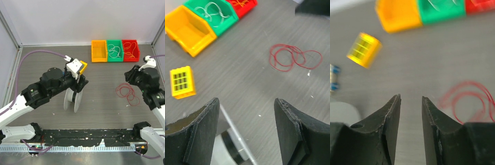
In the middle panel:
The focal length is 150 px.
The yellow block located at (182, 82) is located 40.0 cm from the end effector's fingertips.
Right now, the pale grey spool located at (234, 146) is 19.8 cm from the gripper tips.
